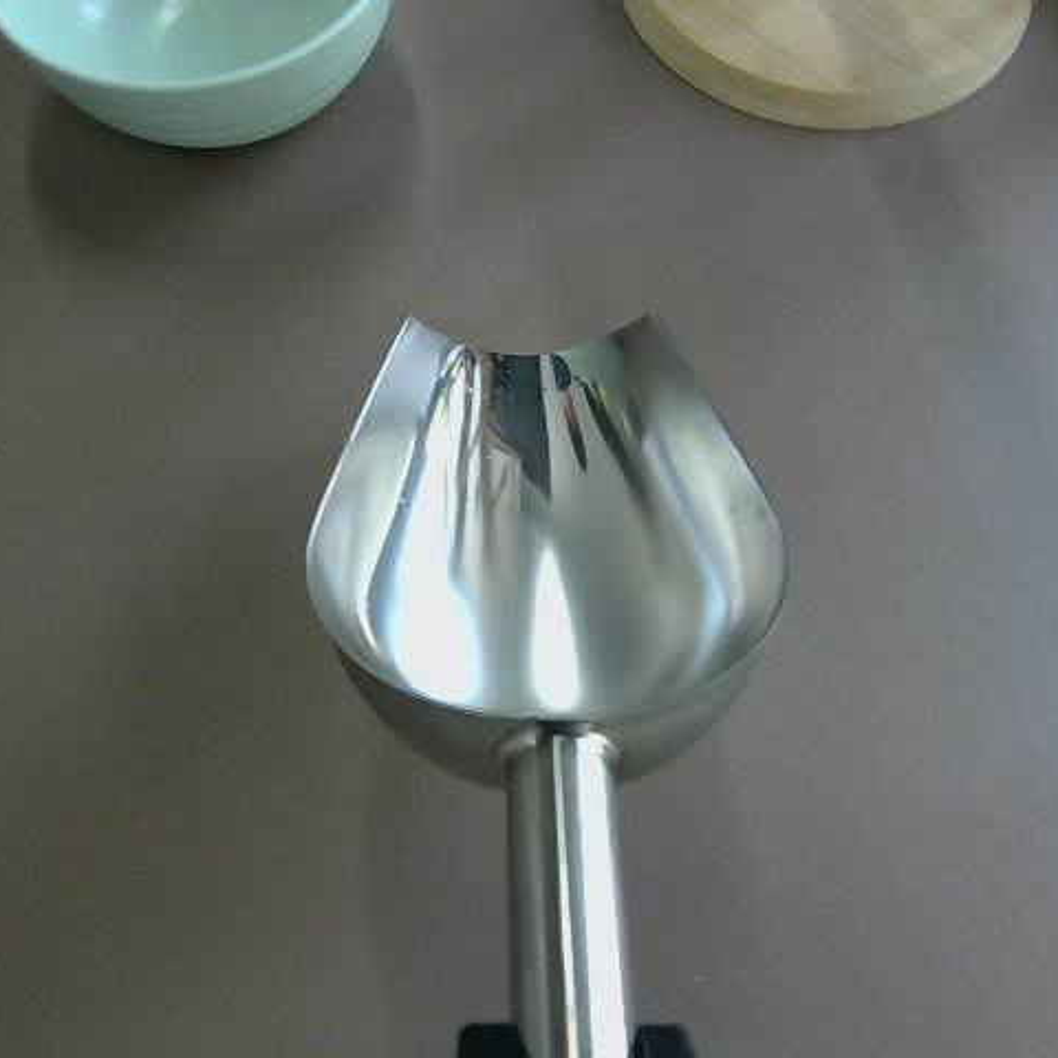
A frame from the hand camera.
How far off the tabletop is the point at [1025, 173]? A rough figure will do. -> Its height is 0 centimetres.
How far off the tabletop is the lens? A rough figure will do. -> It's 29 centimetres up.
